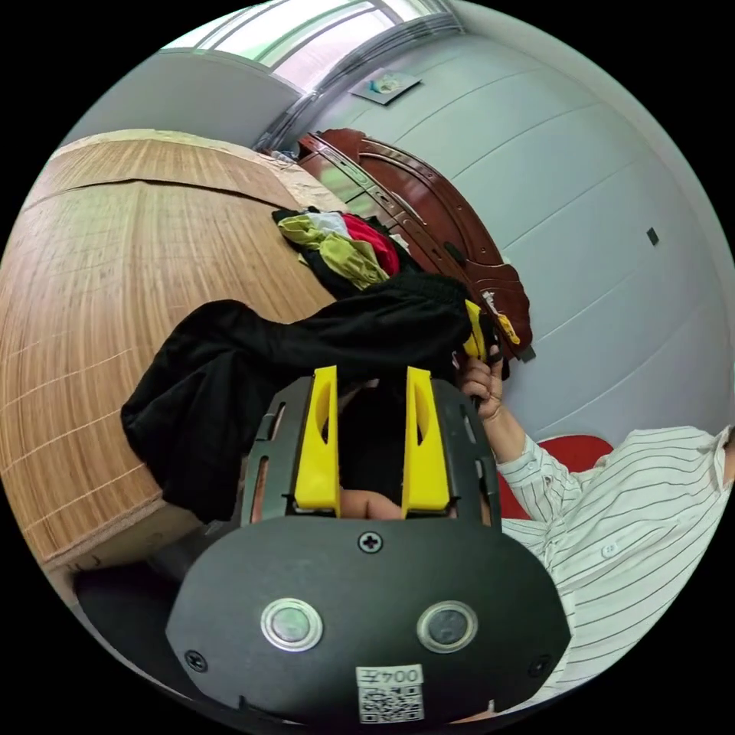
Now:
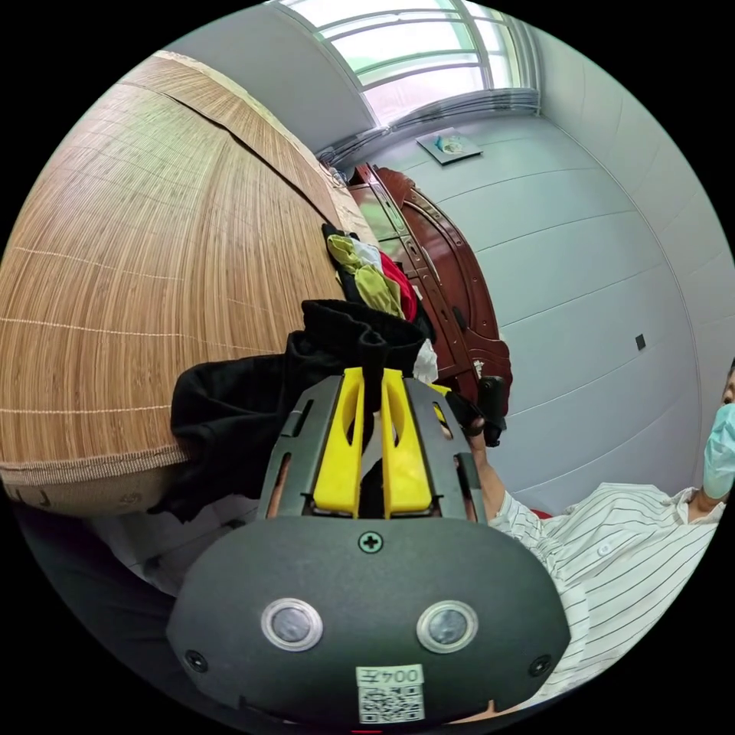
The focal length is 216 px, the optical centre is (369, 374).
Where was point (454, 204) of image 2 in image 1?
[412, 139]
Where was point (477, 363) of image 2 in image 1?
[486, 294]
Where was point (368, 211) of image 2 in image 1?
[327, 177]
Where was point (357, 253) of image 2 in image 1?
[316, 226]
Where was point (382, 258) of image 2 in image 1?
[347, 221]
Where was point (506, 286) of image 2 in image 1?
[495, 206]
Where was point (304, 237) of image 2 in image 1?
[251, 236]
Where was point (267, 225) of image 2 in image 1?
[204, 246]
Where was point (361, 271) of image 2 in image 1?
[325, 243]
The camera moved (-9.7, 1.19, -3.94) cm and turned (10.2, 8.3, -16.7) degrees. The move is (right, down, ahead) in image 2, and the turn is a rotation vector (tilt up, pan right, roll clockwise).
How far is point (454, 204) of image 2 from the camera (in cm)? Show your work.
Match in image 1: (412, 139)
Lens distortion: too large to triangulate
Depth: about 144.4 cm
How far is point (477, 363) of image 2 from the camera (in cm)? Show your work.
Match in image 1: (486, 294)
Lens distortion: too large to triangulate
Depth: about 134.5 cm
